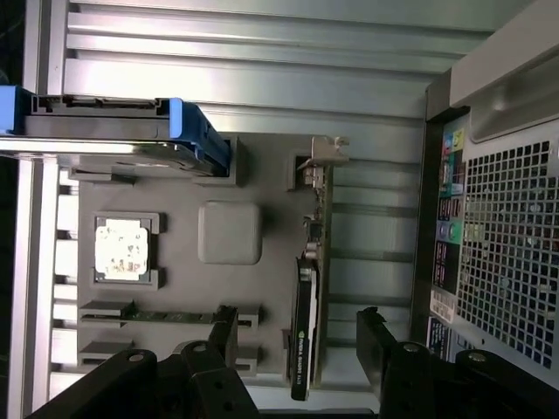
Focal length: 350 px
distance from the gpu @ (308, 288) to the spot at pixel (48, 125) is roughly 16.5 centimeters
The real-world distance between the spot at pixel (124, 324) and the spot at pixel (500, 281) is approximately 27.2 centimeters.
Taking the gpu @ (308, 288) as the reference, the spot at pixel (71, 176) is farther away by 3.6 centimeters.
Straight-line distance, the spot at pixel (71, 176) to the spot at pixel (295, 48): 21.1 centimeters.
Compared with the spot at pixel (500, 281), the spot at pixel (295, 48) is farther from the lens by 9.7 centimeters.
